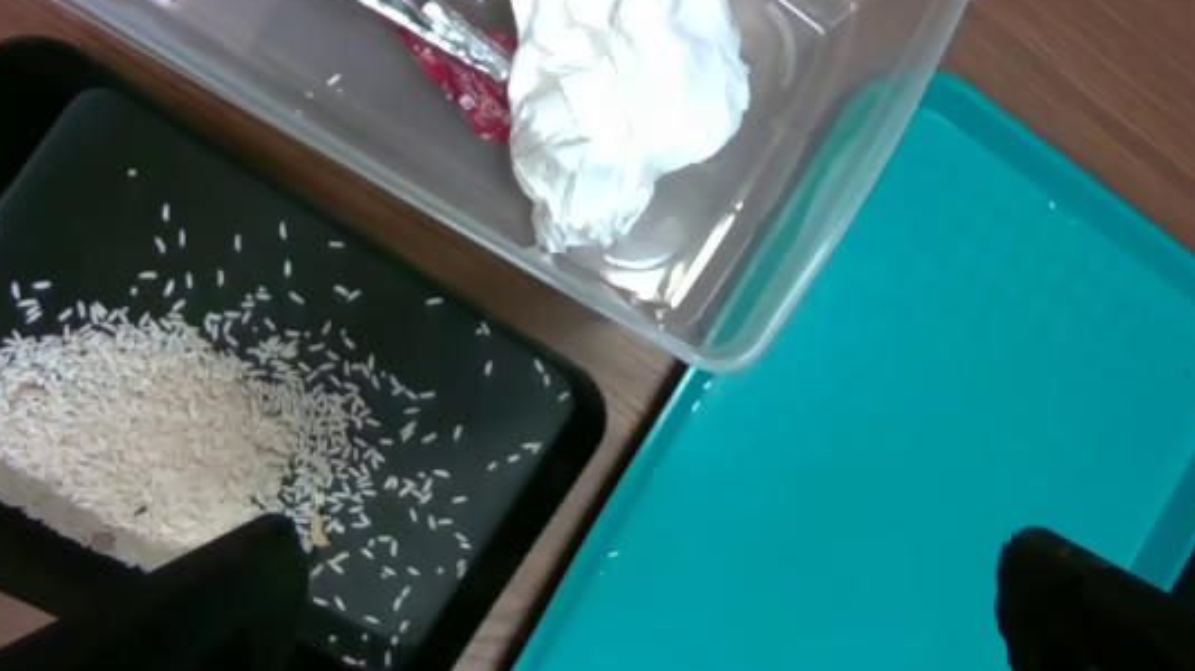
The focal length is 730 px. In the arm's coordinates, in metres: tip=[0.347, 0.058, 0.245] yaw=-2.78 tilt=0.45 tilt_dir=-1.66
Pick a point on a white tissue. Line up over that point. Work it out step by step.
White tissue: pixel (632, 72)
Going straight down, the gripper lands at: (544, 346)
Gap right in the picture ≈ 0.033 m
Gap up in the picture ≈ 0.116 m
Picture right, in the arm's axes = (cos(yaw), sin(yaw)) = (cos(-2.78), sin(-2.78)) = (-0.935, -0.354)
Picture up, in the arm's axes = (-sin(yaw), cos(yaw)) = (0.354, -0.935)
Move = gap right × picture right + gap up × picture up = 0.033 × (-0.935, -0.354) + 0.116 × (0.354, -0.935) = (0.010, -0.120) m
Goal = tip + move = (0.347, 0.058) + (0.010, -0.120) = (0.357, -0.062) m
Distance to move = √(0.010² + (-0.120)²) = 0.120 m
Lined up to begin with (within 0.02 m)? 0.120 ≥ 0.02, so no
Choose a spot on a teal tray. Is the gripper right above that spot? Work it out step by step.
Teal tray: pixel (1014, 379)
Going straight down, the gripper lands at: (544, 346)
Gap right in the picture ≈ 0.250 m
Gap up in the picture ≈ -0.022 m
Picture right, in the arm's axes = (cos(yaw), sin(yaw)) = (cos(-2.78), sin(-2.78)) = (-0.935, -0.354)
Picture up, in the arm's axes = (-sin(yaw), cos(yaw)) = (0.354, -0.935)
Move = gap right × picture right + gap up × picture up = 0.250 × (-0.935, -0.354) + (-0.022) × (0.354, -0.935) = (-0.242, -0.068) m
Goal = tip + move = (0.347, 0.058) + (-0.242, -0.068) = (0.105, -0.010) m
Distance to move = √((-0.242)² + (-0.068)²) = 0.251 m
Lined up (within 0.02 m)? 0.251 ≥ 0.02, so no
